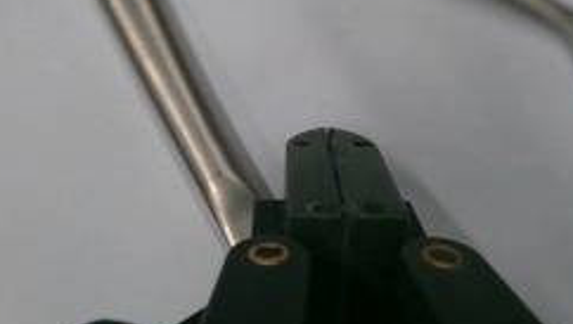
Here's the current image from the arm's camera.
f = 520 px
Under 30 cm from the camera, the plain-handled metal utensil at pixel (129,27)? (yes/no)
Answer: Yes.
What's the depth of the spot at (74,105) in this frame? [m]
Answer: Approximately 0.12 m.
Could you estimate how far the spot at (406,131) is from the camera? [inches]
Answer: Approximately 4 in.
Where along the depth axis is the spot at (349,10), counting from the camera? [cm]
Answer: Approximately 12 cm.
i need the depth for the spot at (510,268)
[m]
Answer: Approximately 0.11 m.
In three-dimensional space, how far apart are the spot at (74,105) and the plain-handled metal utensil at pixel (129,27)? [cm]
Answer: Approximately 2 cm.
